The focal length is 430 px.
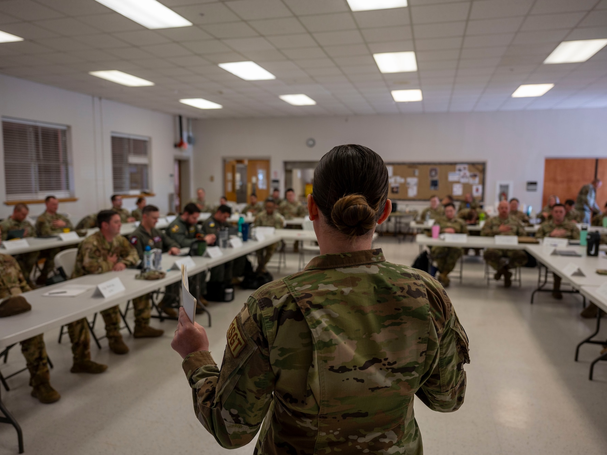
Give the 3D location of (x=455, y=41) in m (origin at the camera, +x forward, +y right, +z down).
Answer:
(5.15, 1.79, -2.19)

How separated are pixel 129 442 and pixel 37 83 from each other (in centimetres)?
730

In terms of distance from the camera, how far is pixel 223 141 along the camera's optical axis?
1240cm

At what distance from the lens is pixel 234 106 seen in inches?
395

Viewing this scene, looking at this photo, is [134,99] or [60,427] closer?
[60,427]

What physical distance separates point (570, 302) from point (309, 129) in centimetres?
788

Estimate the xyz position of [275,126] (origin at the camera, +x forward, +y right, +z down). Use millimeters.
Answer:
(11983, -785, -2794)

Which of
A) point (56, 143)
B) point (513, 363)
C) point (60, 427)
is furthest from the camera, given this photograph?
point (56, 143)

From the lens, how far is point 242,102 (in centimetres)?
958

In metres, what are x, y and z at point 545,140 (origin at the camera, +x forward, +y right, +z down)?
(10.39, 5.72, -2.06)

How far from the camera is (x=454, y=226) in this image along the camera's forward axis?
22.9 ft

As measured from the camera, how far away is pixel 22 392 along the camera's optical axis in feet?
10.1

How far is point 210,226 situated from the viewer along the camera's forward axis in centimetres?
583

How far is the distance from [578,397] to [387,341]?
3.04m

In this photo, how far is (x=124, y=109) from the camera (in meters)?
9.81

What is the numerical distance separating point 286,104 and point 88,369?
300 inches

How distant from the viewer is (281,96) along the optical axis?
347 inches

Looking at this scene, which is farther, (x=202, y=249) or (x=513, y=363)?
(x=202, y=249)

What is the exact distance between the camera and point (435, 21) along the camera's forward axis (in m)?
4.50

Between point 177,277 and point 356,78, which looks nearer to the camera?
point 177,277

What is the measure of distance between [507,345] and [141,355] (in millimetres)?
3414

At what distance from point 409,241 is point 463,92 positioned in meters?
3.73

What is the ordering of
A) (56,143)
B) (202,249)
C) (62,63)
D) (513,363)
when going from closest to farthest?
(513,363), (202,249), (62,63), (56,143)
